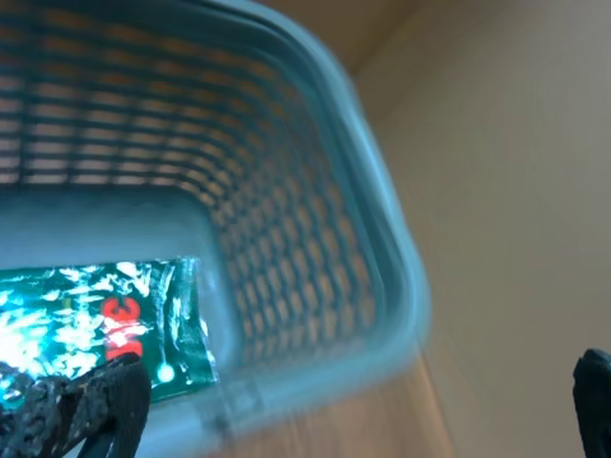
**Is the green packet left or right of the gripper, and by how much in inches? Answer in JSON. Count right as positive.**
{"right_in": -10.7}

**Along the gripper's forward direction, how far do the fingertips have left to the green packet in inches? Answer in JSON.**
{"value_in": 8.4}

